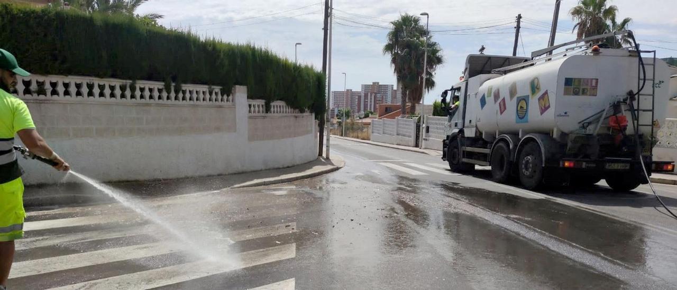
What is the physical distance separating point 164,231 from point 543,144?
7.79 m

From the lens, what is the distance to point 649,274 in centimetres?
480

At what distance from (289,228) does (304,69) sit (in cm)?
886

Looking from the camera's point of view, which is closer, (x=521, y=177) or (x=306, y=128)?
(x=521, y=177)

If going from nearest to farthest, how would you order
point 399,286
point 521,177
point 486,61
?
point 399,286
point 521,177
point 486,61

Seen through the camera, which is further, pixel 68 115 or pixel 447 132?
pixel 447 132

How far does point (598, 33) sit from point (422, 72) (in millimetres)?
17013

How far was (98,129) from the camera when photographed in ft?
29.8

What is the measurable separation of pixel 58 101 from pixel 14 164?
581cm

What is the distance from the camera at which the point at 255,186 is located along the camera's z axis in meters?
10.5

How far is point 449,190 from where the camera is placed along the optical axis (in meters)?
10.4

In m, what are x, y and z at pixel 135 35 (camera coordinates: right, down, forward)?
(-4.02, -2.17, 9.36)

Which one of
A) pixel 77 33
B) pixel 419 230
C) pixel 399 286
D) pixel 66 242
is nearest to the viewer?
pixel 399 286

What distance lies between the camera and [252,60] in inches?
468

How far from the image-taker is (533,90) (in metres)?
10.6

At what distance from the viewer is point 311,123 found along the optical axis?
54.9 feet

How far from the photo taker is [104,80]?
9.09 meters

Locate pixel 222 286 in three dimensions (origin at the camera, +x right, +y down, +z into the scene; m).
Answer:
(-1.04, 1.27, 4.25)

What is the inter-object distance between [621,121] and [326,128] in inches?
414

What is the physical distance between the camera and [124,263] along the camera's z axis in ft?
15.9

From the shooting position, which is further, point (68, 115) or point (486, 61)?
point (486, 61)

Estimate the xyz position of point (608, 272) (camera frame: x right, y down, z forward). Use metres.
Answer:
(2.74, 1.30, 4.81)

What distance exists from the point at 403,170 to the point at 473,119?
2657mm
